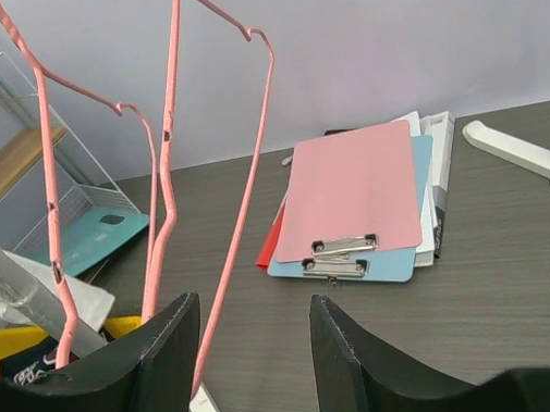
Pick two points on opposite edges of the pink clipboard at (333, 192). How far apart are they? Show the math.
Physical size ≈ 21.7 cm
Edges: (287, 198), (416, 182)
Size in pixels = √((416 - 287)² + (198 - 182)²) = 130 px
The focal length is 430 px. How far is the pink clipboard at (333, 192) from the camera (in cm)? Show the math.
Depth = focal length · physical size / size in pixels = 430 · 21.7 / 130 = 71.8 cm
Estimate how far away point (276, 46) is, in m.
0.751
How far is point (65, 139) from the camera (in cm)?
105.4
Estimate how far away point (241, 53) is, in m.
0.779
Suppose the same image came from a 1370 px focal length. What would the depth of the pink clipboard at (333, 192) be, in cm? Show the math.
Depth = focal length · physical size / size in pixels = 1370 · 21.7 / 130 = 228.7 cm
